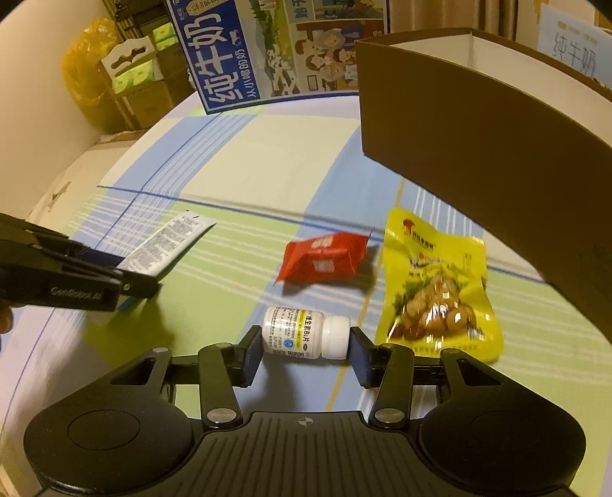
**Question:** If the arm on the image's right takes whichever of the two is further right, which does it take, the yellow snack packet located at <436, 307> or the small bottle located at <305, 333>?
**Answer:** the yellow snack packet

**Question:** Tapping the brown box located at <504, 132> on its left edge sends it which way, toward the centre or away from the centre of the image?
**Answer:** away from the centre

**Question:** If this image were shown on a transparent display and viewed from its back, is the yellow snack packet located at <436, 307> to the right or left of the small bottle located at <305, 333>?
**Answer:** left

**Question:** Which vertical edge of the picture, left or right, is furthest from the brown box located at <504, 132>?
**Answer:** left

